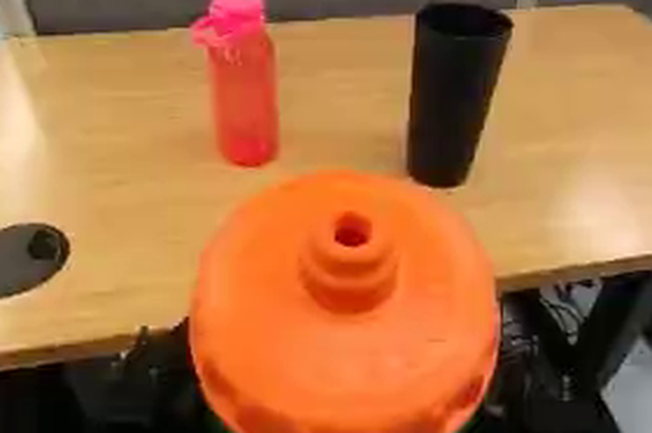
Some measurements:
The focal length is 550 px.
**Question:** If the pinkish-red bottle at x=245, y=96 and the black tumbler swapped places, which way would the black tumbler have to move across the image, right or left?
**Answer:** Left.

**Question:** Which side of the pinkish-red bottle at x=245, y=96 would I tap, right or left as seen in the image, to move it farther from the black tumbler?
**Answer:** Right.

